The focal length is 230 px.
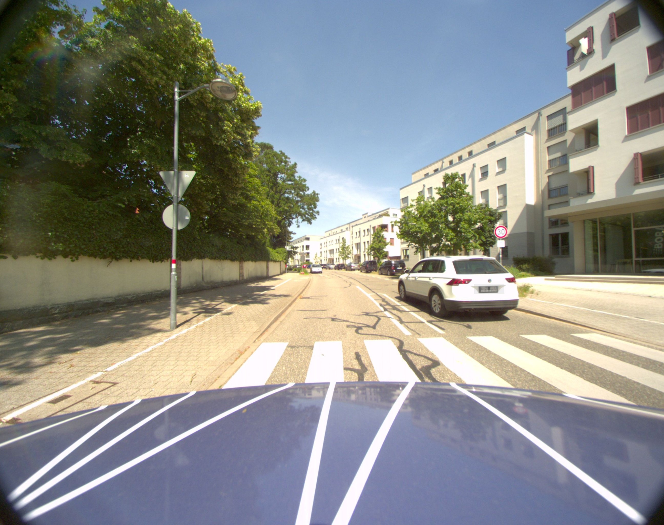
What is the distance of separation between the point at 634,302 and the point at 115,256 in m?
16.7

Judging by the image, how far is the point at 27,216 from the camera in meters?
5.21

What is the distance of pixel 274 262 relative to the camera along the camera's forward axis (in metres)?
23.6

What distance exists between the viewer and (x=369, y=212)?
59447 millimetres

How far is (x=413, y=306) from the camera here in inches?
325

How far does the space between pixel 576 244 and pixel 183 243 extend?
22735 mm

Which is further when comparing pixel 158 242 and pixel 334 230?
pixel 334 230

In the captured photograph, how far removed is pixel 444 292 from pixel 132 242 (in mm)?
9504

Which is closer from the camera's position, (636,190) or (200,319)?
(200,319)

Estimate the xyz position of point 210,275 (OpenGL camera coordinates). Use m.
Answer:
(-6.31, -0.53, -11.98)

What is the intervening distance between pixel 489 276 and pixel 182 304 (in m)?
9.68

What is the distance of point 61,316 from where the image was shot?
595 centimetres

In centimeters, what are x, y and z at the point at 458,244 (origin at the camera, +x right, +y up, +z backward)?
(719, 116, -1341)

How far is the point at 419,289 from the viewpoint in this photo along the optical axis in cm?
712

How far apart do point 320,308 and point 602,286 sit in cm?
1354

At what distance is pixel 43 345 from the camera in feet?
15.5

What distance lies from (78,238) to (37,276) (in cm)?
116

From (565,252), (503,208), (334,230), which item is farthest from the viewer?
(334,230)

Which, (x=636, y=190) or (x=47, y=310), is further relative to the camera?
(x=636, y=190)

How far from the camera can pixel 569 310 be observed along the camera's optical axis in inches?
273

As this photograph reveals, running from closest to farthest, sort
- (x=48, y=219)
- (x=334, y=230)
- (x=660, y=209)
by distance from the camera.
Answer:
1. (x=48, y=219)
2. (x=660, y=209)
3. (x=334, y=230)

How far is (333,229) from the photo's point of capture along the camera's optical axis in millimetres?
78191

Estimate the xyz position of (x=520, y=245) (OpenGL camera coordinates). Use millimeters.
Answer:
(18934, 1948, -23577)
